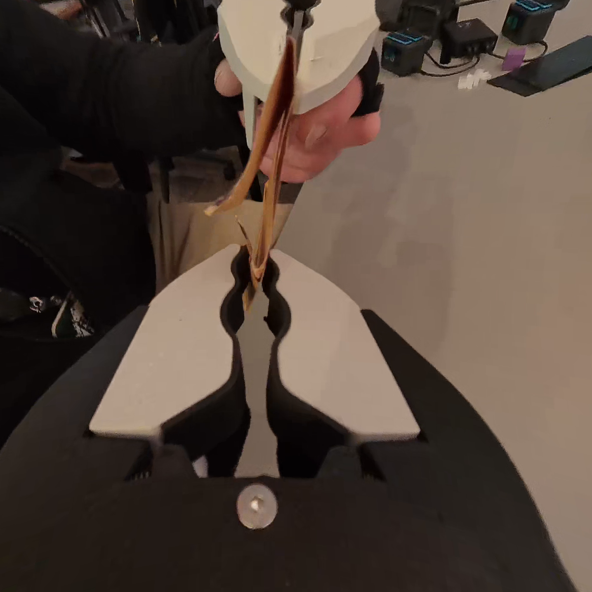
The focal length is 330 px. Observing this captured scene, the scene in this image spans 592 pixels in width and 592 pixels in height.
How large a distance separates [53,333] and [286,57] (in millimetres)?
264

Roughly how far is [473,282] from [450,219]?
0.093m

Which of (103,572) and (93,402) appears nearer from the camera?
(103,572)

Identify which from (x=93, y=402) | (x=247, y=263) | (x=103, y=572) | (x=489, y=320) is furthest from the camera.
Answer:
(x=489, y=320)

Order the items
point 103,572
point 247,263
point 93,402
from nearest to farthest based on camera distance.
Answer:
point 103,572 → point 93,402 → point 247,263

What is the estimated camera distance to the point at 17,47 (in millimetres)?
265

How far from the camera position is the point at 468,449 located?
0.067 meters

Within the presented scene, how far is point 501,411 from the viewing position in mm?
287

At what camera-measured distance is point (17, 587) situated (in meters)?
0.039

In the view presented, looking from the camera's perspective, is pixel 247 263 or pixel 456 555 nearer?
pixel 456 555

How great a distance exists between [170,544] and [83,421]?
30 mm

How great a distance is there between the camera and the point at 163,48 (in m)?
0.309

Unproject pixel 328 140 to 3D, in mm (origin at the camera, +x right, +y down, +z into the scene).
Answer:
(16, -86, 181)

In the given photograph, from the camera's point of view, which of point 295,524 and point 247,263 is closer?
point 295,524

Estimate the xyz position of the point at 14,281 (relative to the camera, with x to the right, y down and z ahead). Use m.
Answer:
(-0.219, -0.012, 0.230)

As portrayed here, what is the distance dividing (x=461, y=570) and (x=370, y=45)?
149 mm

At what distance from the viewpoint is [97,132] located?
0.347 metres

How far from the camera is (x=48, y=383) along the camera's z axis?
24.4 centimetres

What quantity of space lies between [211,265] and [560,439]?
0.966 feet

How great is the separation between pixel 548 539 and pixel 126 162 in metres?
0.531

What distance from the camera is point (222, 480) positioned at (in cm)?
5.3

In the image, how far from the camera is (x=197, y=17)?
1019 millimetres

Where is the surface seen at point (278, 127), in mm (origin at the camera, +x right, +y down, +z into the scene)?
(-7, -56, 106)
